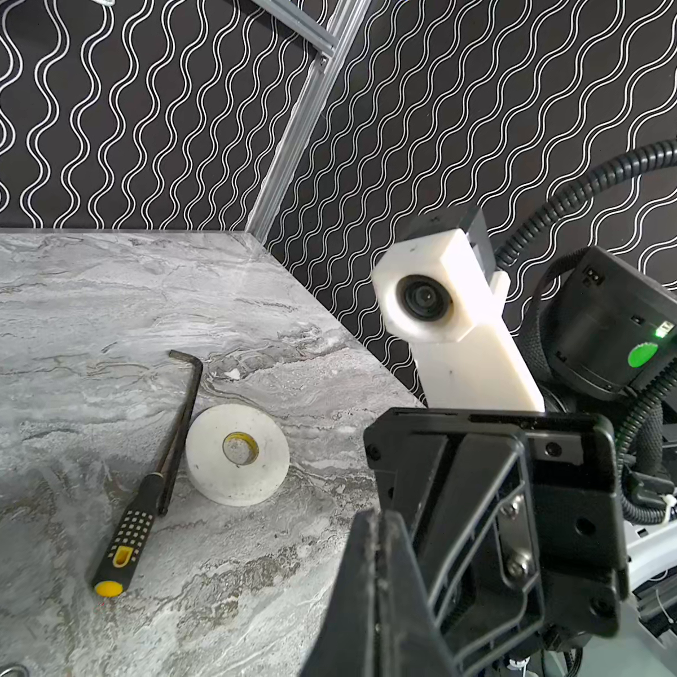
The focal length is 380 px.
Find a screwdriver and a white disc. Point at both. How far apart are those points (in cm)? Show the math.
Screwdriver: at (118, 562), depth ≈ 28.7 cm
White disc: at (239, 478), depth ≈ 40.8 cm
Offset across the image ≈ 4.7 cm
Depth offset = 40.8 - 28.7 = 12.1 cm
Distance = √(offset across the image² + depth offset²) = √(4.7² + 12.1²) = 13.0 cm
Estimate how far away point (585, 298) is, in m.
0.187
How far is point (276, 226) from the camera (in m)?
0.899
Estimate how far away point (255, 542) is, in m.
0.379
